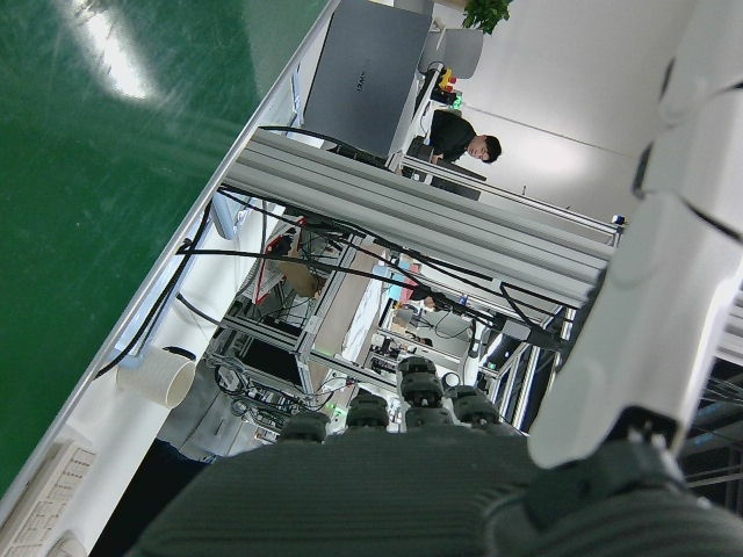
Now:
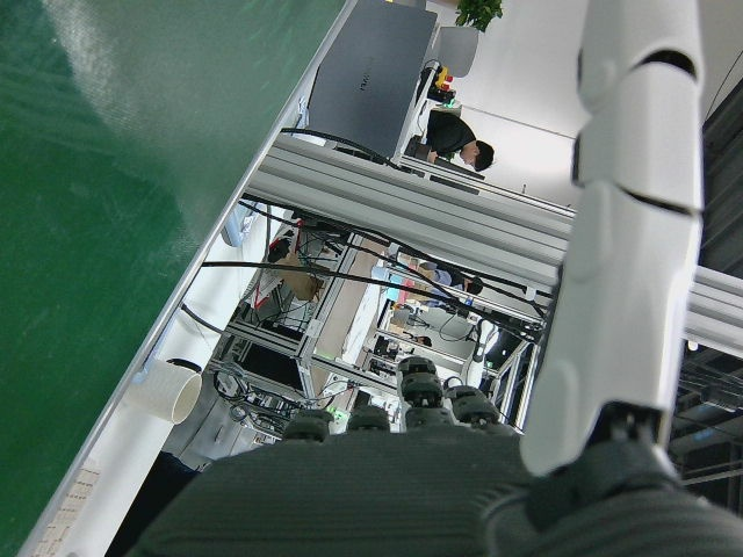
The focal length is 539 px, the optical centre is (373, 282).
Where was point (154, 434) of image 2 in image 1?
[151, 419]
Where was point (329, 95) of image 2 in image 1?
[326, 95]
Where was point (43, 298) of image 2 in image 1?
[30, 265]
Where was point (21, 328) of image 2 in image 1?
[11, 290]
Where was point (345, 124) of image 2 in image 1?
[341, 125]
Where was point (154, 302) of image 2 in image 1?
[133, 277]
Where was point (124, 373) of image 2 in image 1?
[105, 339]
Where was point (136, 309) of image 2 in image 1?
[116, 282]
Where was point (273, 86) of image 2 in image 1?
[247, 87]
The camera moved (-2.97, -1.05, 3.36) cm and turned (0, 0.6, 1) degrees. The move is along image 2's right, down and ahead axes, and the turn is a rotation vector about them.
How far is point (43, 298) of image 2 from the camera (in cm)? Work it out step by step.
In image 1: (30, 265)
Lens distortion: small
Corrected for the turn = (30, 265) rotated by (0, -0.6, -1) degrees = (22, 271)
Shift in y = 271 − 298 = -27 px
Pixels from centre = 271 − 282 = -11 px
Depth = (focal length × move down − pixels from centre × move ahead) ÷ shift = (539 × (-1.05) − (-11) × 3.36) ÷ (-27) = (-565.95 − (-36.96)) ÷ (-27) = -528.99 ÷ (-27) = 19.6 cm
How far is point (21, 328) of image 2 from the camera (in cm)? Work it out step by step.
In image 1: (11, 290)
Lens distortion: small
Corrected for the turn = (11, 290) rotated by (0, -0.6, -1) degrees = (3, 296)
Shift in y = 296 − 328 = -32 px
Pixels from centre = 296 − 282 = 14 px
Depth = (focal length × move down − pixels from centre × move ahead) ÷ shift = (539 × (-1.05) − 14 × 3.36) ÷ (-32) = (-565.95 − 47.04) ÷ (-32) = -612.99 ÷ (-32) = 19.2 cm
